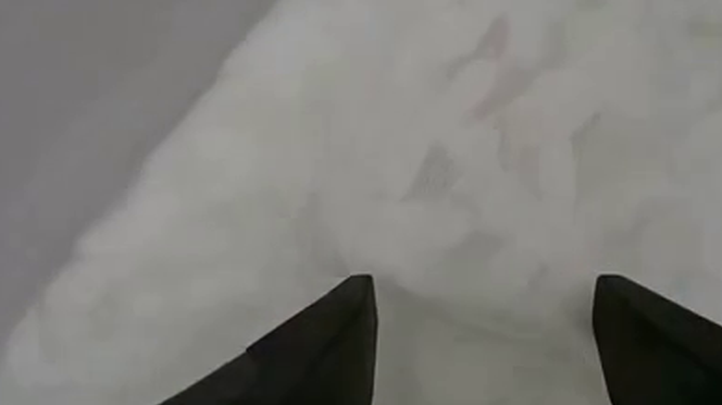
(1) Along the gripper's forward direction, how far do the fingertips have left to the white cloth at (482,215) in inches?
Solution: It's 1.4 inches.
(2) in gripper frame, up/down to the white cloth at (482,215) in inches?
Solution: Looks like 0.2 inches up.
